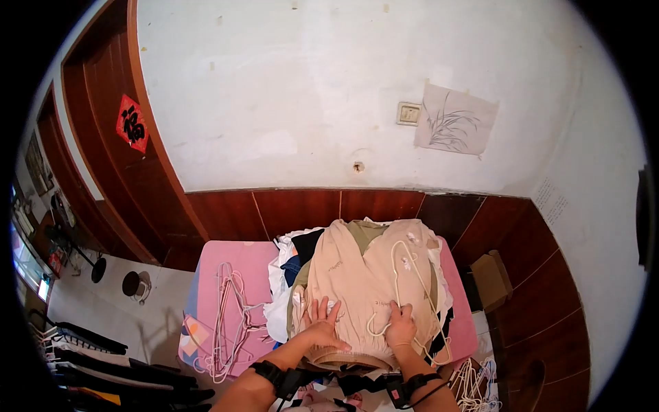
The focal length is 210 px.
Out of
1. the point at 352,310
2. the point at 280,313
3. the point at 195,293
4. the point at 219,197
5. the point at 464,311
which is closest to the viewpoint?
the point at 352,310

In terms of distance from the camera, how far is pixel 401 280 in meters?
0.593

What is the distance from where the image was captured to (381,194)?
3.045 ft

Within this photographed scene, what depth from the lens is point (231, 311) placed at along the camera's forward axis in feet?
2.250

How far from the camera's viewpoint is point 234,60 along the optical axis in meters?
0.495

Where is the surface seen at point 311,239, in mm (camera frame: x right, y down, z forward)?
(-72, 75, 752)

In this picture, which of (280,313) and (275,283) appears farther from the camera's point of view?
(275,283)

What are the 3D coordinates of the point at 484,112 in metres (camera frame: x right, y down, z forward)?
(0.618, -0.428, 0.601)

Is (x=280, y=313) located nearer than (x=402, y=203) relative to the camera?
Yes

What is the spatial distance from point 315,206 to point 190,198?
2.171 ft

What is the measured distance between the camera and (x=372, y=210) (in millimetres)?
981

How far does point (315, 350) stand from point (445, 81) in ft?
3.094

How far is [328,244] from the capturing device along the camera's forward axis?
2.368 ft

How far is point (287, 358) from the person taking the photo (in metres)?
0.363

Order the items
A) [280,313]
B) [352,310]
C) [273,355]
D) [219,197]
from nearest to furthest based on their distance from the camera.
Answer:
[273,355]
[352,310]
[280,313]
[219,197]

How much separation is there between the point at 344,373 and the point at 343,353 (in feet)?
0.417

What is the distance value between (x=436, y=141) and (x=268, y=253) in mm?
847

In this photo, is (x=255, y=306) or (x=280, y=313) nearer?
(x=280, y=313)

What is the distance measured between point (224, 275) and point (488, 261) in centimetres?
170.8

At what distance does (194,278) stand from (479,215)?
153.1cm

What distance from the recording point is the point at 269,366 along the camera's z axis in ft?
1.042

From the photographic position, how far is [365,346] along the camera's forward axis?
47.2 cm

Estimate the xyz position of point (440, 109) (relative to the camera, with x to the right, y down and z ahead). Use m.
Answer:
(0.405, -0.405, 0.627)
